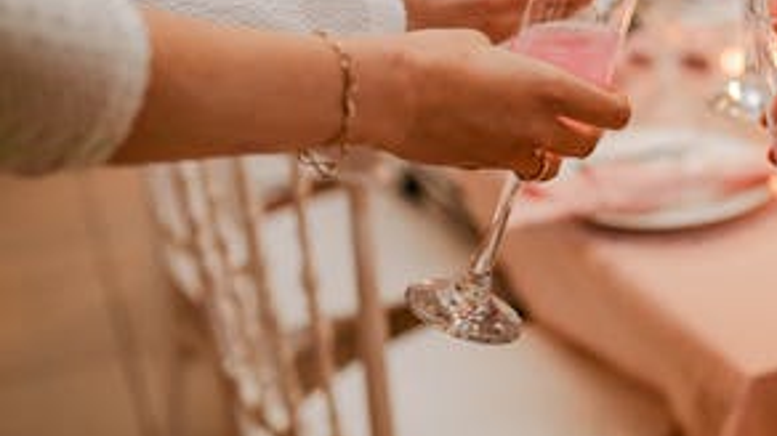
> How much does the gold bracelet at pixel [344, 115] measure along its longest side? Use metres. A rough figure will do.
Tip to tip, the gold bracelet at pixel [344, 115] measures about 0.07 metres.
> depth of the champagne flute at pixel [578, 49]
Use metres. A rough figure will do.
Along the camera's viewing axis, the champagne flute at pixel [578, 49] is 1.11 metres out.
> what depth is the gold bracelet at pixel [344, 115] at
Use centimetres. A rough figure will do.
In this image, the depth of the gold bracelet at pixel [344, 115] is roughly 103 centimetres.
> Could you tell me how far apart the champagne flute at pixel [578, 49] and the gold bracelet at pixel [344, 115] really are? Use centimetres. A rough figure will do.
The straight-line distance between the champagne flute at pixel [578, 49] and the gold bracelet at pixel [344, 115] is 14 centimetres.
